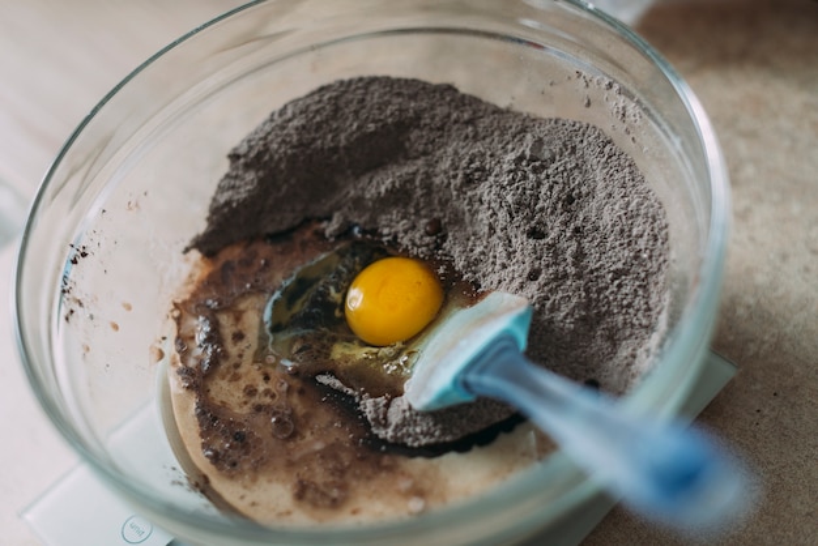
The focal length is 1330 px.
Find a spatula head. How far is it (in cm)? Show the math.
Pixel: (464, 348)
Edges: (409, 401), (518, 295)
Span in pixels = sqrt((518 - 409)^2 + (401 - 295)^2) = 152 px
Real span ≈ 5.5 cm
Depth = focal length * real span / span in pixels = 1330 * 5.5 / 152 = 48.1 cm
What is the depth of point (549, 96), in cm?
56.1
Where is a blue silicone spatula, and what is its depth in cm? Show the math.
Pixel: (578, 418)
Edges: (431, 332), (740, 512)
Span in pixels = sqrt((740 - 431)^2 + (512 - 332)^2) = 358 px
Real span ≈ 11.5 cm
Depth = focal length * real span / span in pixels = 1330 * 11.5 / 358 = 42.7 cm
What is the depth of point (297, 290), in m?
0.554
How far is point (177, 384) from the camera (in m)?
0.534
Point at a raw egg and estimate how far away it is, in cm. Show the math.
Pixel: (392, 301)
Edges: (349, 325), (435, 276)
Span in pixels = sqrt((435 - 349)^2 + (325 - 276)^2) = 99 px
Real span ≈ 4.0 cm
Depth = focal length * real span / span in pixels = 1330 * 4.0 / 99 = 53.7 cm
